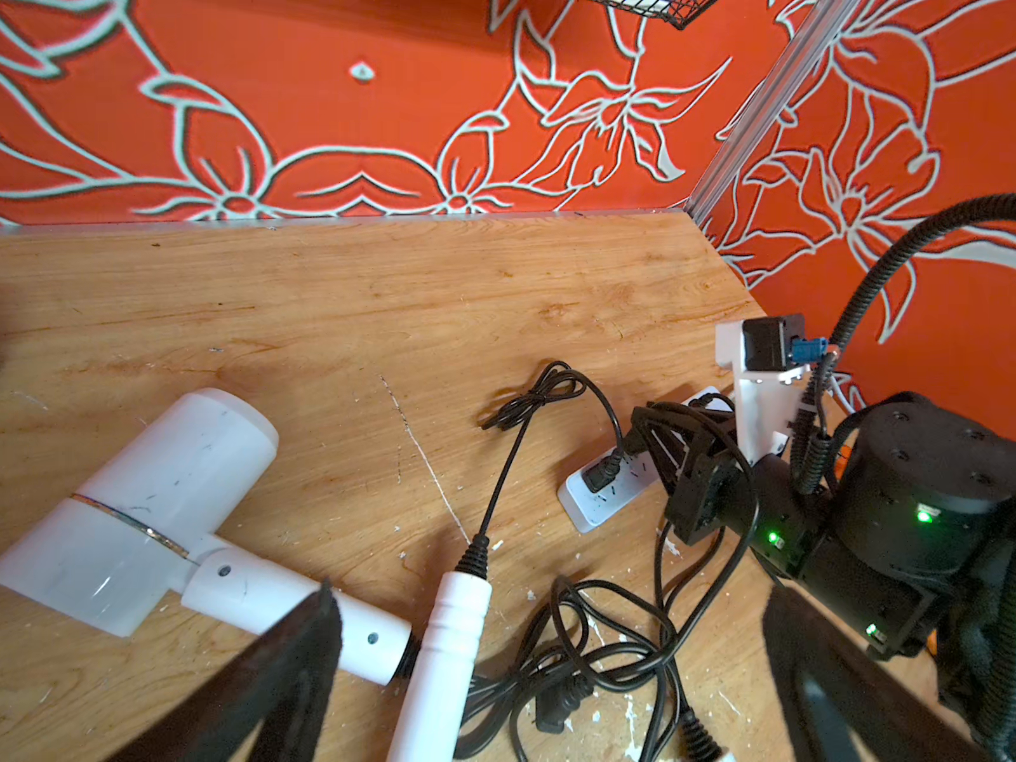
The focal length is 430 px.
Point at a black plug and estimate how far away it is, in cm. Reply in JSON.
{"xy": [557, 702], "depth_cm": 27.5}
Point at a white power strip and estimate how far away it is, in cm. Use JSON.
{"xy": [590, 506], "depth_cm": 35.6}
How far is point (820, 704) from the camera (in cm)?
7.8
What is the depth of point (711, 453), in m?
0.29
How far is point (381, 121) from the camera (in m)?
0.43
